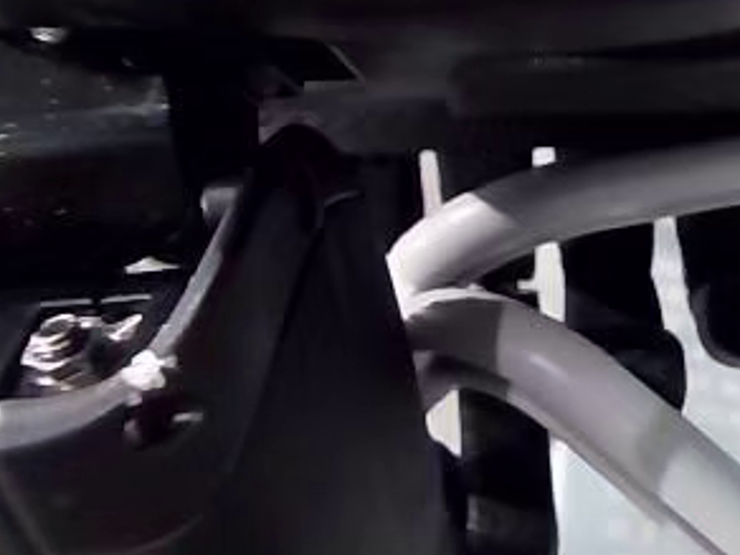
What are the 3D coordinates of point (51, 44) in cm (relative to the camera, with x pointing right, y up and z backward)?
(-2.5, 1.8, -6.3)

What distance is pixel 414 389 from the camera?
0.084m

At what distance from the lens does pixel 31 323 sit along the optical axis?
0.063 meters

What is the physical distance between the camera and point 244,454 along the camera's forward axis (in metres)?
0.055

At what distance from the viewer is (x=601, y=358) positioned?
3.68 inches

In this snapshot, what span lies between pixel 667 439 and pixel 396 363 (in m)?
0.037

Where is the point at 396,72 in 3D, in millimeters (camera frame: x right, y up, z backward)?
(2, 17, -64)

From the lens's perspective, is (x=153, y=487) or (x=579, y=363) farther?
(x=579, y=363)

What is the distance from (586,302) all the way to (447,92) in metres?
0.066

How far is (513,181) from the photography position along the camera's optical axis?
0.100 m

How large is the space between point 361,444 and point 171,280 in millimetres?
23

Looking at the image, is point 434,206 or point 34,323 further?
point 434,206

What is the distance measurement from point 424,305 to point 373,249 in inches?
0.92

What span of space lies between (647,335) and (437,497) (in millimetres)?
55

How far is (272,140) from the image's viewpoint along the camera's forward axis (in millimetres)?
67

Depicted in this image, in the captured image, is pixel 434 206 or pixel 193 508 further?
pixel 434 206

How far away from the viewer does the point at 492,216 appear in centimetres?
9.9

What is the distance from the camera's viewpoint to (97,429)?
50 mm

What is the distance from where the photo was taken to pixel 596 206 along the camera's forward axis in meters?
0.098

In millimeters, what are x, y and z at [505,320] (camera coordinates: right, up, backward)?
(17, -5, -96)

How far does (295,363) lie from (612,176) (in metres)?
0.056
